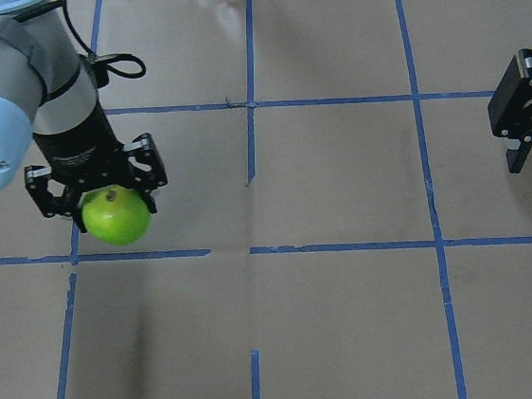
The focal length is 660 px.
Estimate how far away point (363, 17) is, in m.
1.038
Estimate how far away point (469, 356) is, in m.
0.808
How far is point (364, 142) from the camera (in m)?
0.945
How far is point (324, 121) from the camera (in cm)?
95.8
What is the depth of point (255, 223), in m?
0.902
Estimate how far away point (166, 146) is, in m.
0.960
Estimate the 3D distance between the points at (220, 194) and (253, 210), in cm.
5.4
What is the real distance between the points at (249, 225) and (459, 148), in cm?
31.9
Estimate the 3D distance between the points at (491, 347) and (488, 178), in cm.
24.1
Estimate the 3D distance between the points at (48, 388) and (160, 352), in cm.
14.5
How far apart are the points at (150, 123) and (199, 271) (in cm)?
25.5
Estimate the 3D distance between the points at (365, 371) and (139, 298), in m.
0.303
